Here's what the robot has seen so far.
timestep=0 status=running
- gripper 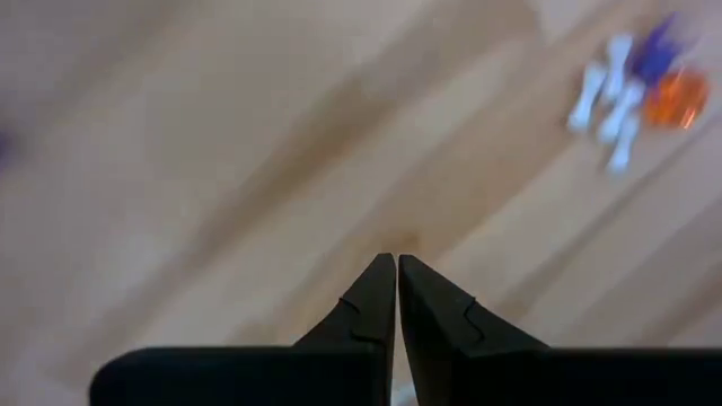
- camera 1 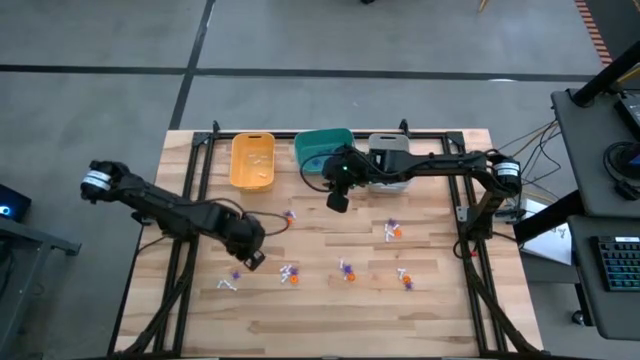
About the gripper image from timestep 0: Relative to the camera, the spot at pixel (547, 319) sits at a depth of 20 cm.
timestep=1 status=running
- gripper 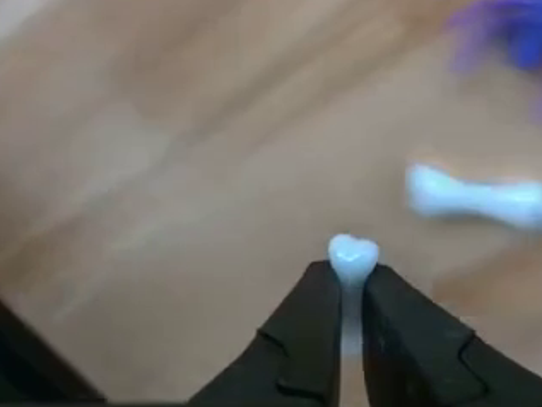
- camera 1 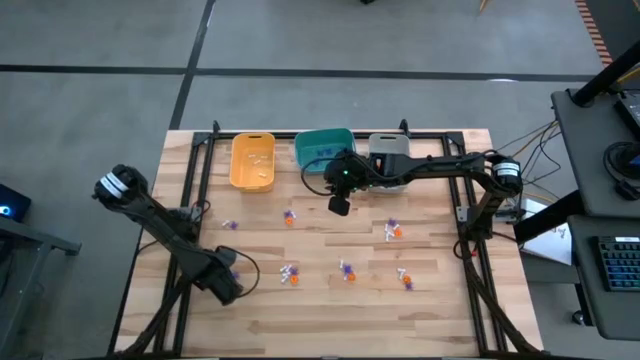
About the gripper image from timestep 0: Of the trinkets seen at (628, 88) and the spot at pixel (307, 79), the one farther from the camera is the trinkets seen at (628, 88).
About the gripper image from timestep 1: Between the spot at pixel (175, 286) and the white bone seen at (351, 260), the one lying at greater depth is the spot at pixel (175, 286).
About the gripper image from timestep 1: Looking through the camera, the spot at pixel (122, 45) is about 10 cm away.
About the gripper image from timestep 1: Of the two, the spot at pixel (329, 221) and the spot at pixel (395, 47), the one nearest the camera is the spot at pixel (395, 47).
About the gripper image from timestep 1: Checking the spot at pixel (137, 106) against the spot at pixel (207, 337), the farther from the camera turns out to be the spot at pixel (207, 337).
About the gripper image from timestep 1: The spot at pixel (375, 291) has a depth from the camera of 9 cm.
